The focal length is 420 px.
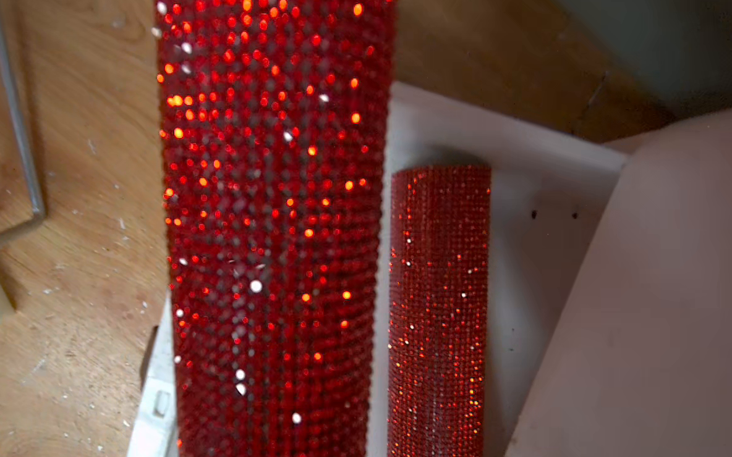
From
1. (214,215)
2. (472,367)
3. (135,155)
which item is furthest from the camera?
(135,155)

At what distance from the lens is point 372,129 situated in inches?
2.60

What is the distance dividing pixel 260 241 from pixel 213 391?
0.024 metres

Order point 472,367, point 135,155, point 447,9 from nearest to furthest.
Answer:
point 472,367 < point 135,155 < point 447,9

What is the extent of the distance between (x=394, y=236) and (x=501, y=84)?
9.5cm

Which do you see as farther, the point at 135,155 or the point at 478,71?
the point at 478,71

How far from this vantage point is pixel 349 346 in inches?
2.58

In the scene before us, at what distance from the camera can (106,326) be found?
196mm

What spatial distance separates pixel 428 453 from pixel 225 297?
14.2 cm

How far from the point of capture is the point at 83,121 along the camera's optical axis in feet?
0.634

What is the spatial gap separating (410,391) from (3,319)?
21.5cm

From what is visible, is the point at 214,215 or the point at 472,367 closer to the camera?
the point at 214,215

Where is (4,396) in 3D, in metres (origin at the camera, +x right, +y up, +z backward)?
(-0.200, -0.086, -0.186)

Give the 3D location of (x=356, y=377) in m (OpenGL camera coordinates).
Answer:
(-0.002, -0.023, -0.067)

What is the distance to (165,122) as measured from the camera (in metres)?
0.060

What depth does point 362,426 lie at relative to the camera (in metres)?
0.071

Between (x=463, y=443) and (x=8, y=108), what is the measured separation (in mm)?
262

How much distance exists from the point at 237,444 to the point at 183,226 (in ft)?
0.108

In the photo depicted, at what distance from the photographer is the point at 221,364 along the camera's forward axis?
0.059m

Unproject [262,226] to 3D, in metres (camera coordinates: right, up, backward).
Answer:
(-0.015, 0.000, -0.058)

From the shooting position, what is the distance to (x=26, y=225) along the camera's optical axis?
0.606 feet

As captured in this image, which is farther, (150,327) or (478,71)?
(478,71)

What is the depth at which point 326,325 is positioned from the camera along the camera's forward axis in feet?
0.205
